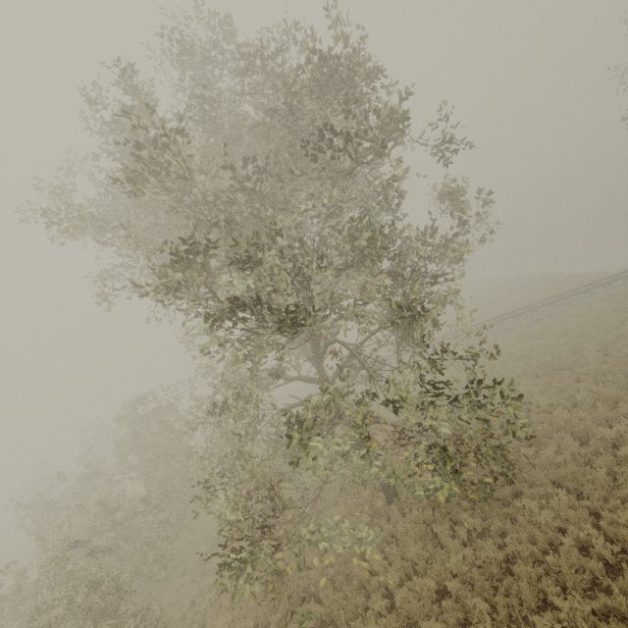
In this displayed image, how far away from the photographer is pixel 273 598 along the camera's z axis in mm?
6891

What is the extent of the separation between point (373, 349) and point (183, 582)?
12.2 m

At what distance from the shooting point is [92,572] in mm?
9414

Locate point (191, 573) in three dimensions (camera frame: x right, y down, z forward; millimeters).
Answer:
(-4954, 10526, 12734)

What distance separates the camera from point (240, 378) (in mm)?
13086

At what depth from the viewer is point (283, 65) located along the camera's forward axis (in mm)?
8469

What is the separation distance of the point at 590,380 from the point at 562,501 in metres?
7.73

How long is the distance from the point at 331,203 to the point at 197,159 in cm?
343

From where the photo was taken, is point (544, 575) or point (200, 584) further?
point (200, 584)

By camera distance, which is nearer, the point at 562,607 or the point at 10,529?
the point at 562,607

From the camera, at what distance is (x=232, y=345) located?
816 cm

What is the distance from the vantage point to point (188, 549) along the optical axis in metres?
14.9

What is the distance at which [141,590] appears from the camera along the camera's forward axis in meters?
13.5

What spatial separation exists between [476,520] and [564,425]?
5304 mm

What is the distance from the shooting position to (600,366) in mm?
13805

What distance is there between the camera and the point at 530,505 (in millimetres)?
8812

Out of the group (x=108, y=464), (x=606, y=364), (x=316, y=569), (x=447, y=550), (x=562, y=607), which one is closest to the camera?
(x=562, y=607)

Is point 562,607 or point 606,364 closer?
point 562,607

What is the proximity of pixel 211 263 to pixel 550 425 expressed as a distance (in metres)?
15.1

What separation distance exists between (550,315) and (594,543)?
66.5ft

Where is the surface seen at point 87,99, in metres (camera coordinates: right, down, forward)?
(-6.20, -5.88, 8.61)

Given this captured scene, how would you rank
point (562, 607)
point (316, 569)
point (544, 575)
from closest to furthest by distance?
1. point (562, 607)
2. point (544, 575)
3. point (316, 569)
